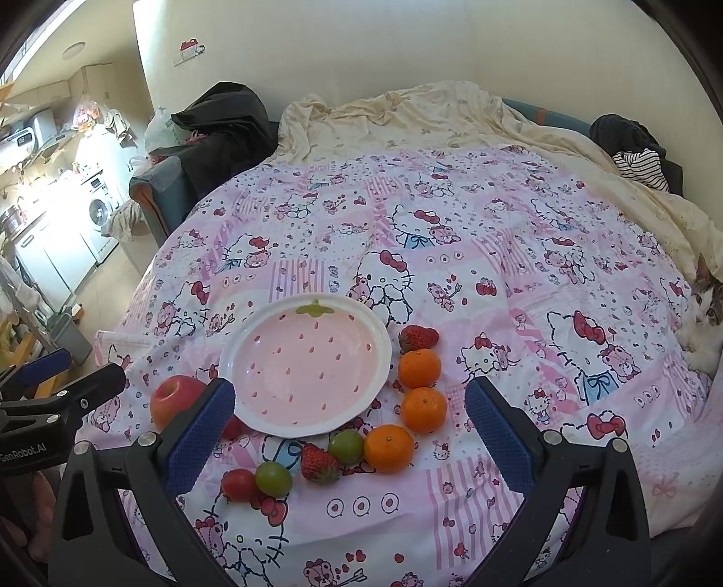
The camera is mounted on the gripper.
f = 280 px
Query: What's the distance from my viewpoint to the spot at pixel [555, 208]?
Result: 18.8 in.
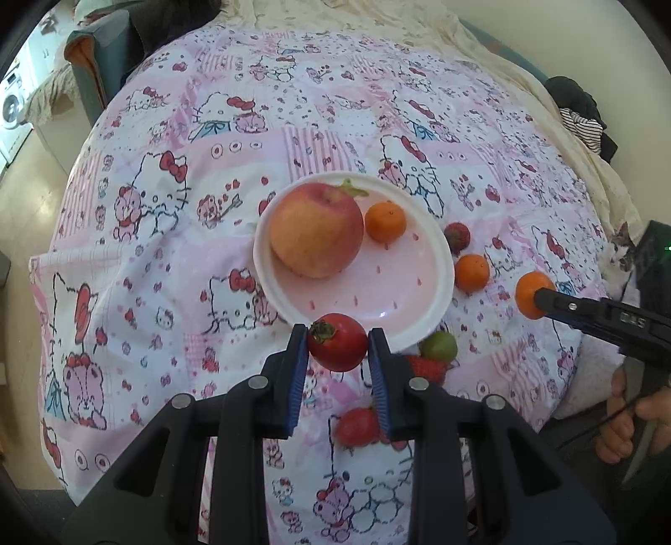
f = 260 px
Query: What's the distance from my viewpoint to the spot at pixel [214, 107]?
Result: 11.2 in.
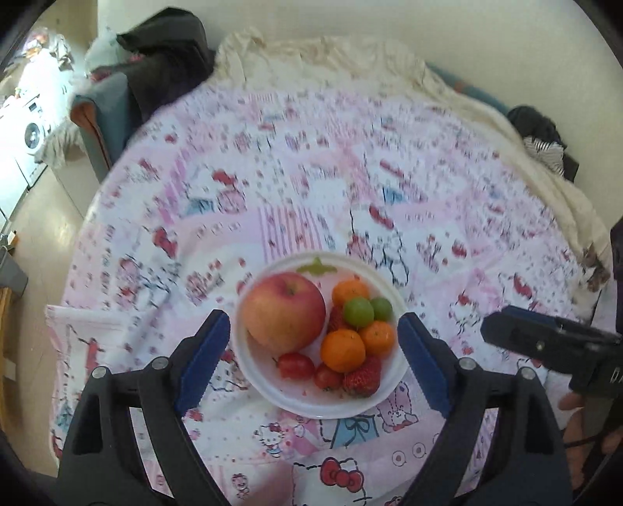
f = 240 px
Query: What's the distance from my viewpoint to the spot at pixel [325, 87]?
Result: 30.7 in.
